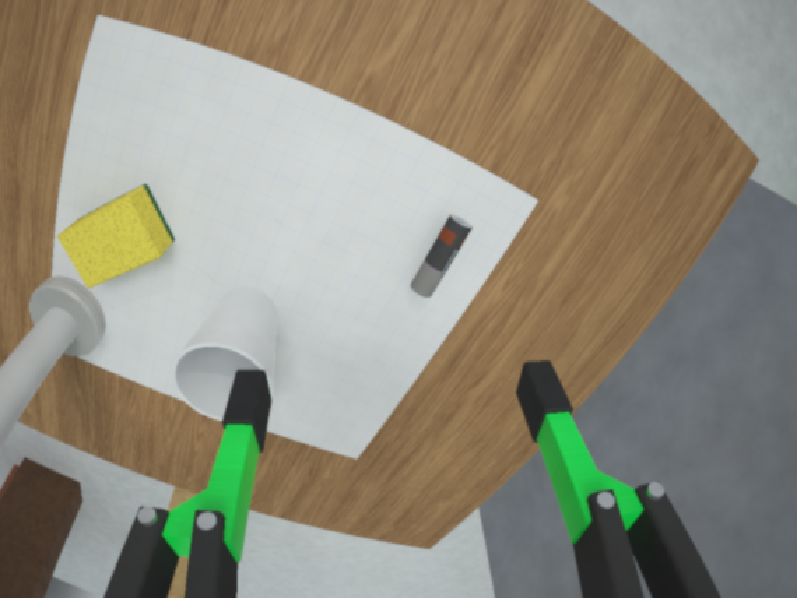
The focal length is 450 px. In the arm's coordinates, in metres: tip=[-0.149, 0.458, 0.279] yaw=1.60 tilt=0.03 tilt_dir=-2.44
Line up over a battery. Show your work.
Battery: at (441, 256)
Spot straight below the gripper: (377, 171)
Gap right in the picture ≈ 0.049 m
Gap up in the picture ≈ -0.063 m
Picture right, in the arm's axes = (cos(yaw), sin(yaw)) = (cos(1.60), sin(1.60)) = (-0.029, 1.000)
Picture up, in the arm's axes = (-sin(yaw), cos(yaw)) = (-1.000, -0.029)
Move = gap right × picture right + gap up × picture up = 0.049 × (-0.029, 1.000) + (-0.063) × (-1.000, -0.029) = (0.062, 0.051) m
Target = tip + move = (-0.149, 0.458) + (0.062, 0.051) = (-0.087, 0.509) m
Length of the move = √(0.062² + 0.051²) = 0.080 m
Lined up already (within 0.02 m)? 0.080 ≥ 0.02, so no
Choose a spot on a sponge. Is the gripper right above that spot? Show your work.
Sponge: at (118, 236)
Spot straight below the gripper: (377, 171)
Gap right in the picture ≈ -0.209 m
Gap up in the picture ≈ -0.028 m
Picture right, in the arm's axes = (cos(yaw), sin(yaw)) = (cos(1.60), sin(1.60)) = (-0.029, 1.000)
Picture up, in the arm's axes = (-sin(yaw), cos(yaw)) = (-1.000, -0.029)
Move = gap right × picture right + gap up × picture up = -0.209 × (-0.029, 1.000) + (-0.028) × (-1.000, -0.029) = (0.034, -0.208) m
Target = tip + move = (-0.149, 0.458) + (0.034, -0.208) = (-0.115, 0.250) m
Length of the move = √(0.034² + (-0.208)²) = 0.211 m
Lined up (within 0.02 m)? 0.211 ≥ 0.02, so no
